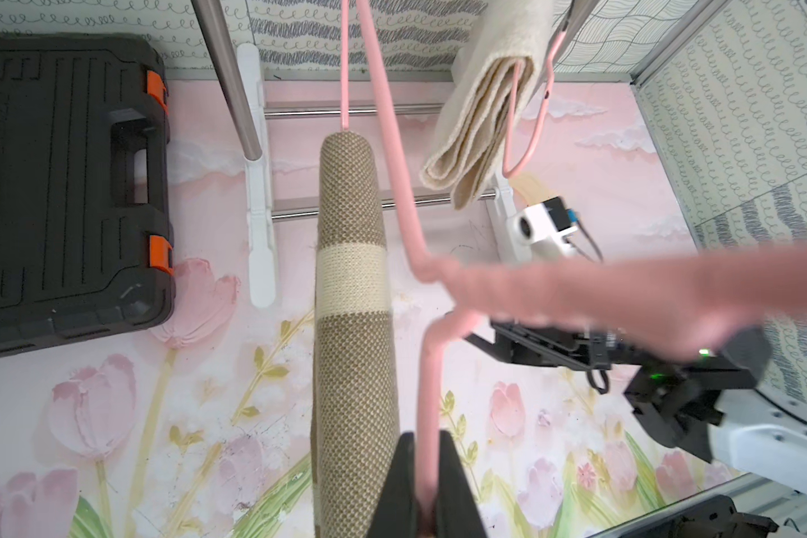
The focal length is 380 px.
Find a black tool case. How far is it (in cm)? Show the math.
Position in the image: (22, 189)
Endpoints: (34, 35), (34, 350)
Apparent span = 350 - 35 = 315 px
Real span ~ 37.0 cm
Distance from the camera = focal length * real span / apparent span = 380 * 37.0 / 315 = 44.6 cm
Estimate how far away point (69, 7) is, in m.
0.463
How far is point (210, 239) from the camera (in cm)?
51.9
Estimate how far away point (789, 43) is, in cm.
60.6
